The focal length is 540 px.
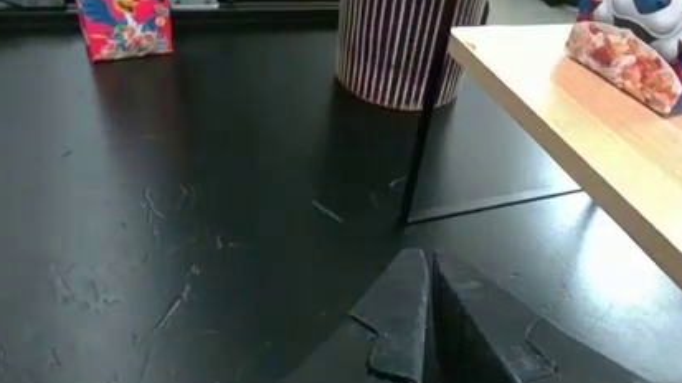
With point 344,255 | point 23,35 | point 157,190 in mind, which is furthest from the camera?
point 23,35

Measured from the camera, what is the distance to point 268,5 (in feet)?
2.08

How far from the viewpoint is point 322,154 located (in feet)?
1.46

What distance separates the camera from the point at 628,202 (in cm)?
19.4

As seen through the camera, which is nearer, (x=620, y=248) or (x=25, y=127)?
(x=620, y=248)

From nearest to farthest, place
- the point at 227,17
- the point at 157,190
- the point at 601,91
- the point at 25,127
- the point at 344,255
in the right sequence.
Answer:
the point at 601,91, the point at 344,255, the point at 157,190, the point at 25,127, the point at 227,17

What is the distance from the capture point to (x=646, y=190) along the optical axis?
200 mm

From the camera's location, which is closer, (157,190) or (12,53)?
(157,190)

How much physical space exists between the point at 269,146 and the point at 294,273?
13.8 centimetres

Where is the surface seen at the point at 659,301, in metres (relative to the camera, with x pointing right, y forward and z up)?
(0.219, 0.352, -0.076)

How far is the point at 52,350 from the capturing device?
0.950 ft

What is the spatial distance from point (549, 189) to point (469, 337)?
394 millimetres

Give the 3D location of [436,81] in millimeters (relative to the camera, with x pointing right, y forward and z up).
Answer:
(57, 317, 65)

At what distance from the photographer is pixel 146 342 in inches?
11.73

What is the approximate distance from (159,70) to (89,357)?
0.31 m

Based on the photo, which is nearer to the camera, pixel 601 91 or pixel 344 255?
pixel 601 91

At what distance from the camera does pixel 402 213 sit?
1.262ft

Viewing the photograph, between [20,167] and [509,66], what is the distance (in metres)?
0.34

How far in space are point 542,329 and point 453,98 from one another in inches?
18.95

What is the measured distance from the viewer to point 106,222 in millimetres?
363

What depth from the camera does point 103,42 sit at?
51.5 cm

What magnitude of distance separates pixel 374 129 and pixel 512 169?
0.412 feet

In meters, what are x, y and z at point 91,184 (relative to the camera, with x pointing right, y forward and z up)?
(-0.170, 0.390, 0.005)
